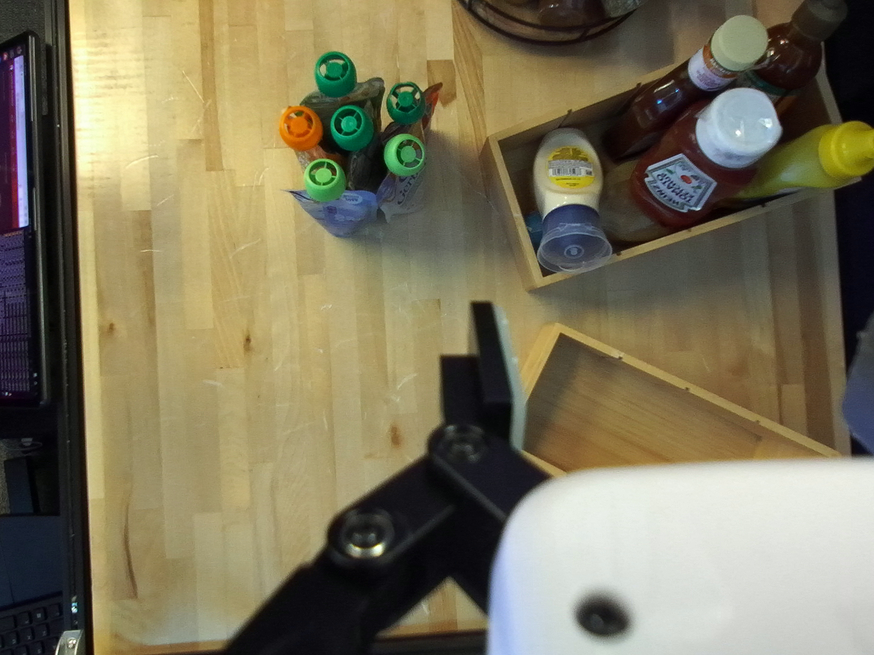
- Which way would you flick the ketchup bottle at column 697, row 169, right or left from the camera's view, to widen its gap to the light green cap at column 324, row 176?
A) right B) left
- A) right
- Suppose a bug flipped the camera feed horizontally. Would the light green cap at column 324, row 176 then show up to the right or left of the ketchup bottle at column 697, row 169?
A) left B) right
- B) right
